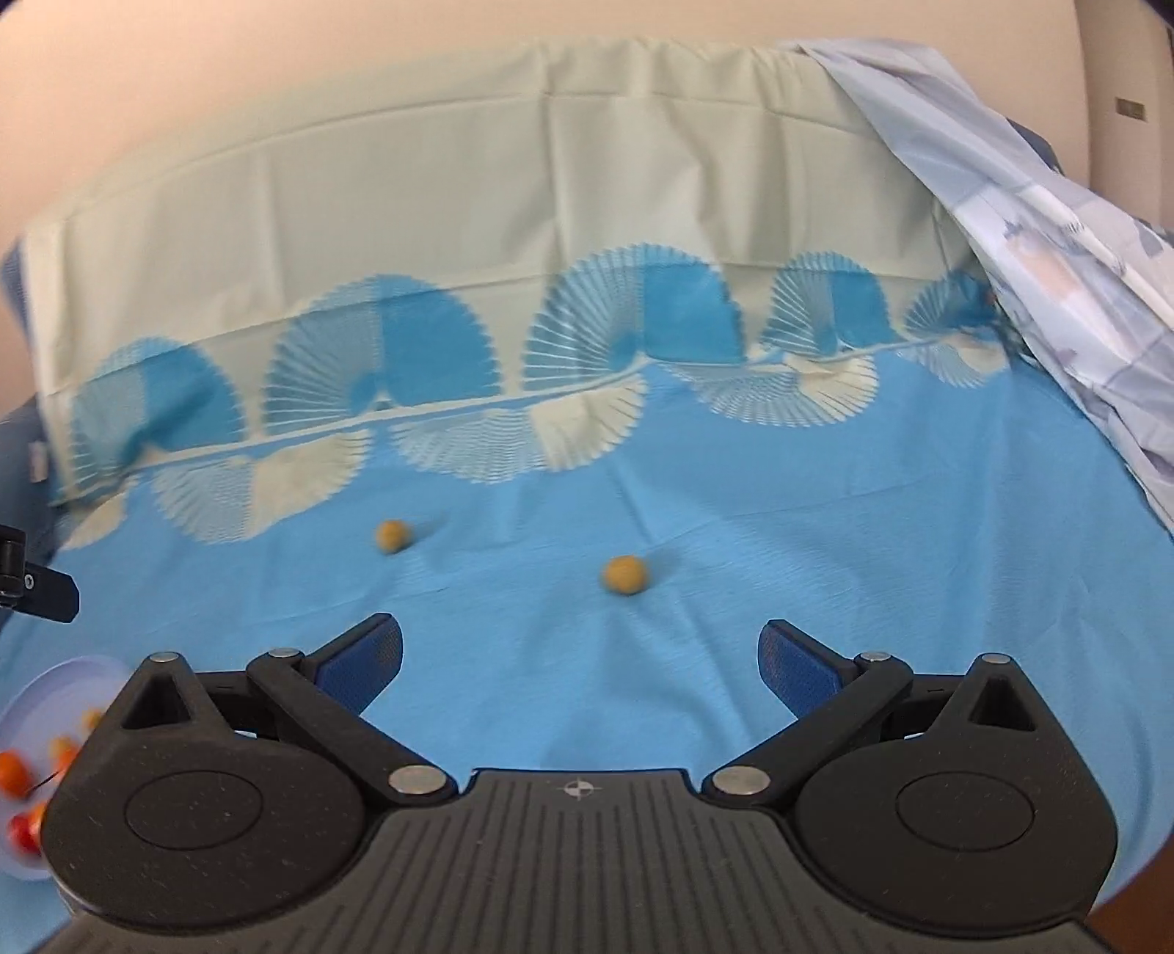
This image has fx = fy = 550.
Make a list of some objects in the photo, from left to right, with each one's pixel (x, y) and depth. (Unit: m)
- small yellow ball: [391, 536], 0.399 m
- small yellow ball: [623, 574], 0.351 m

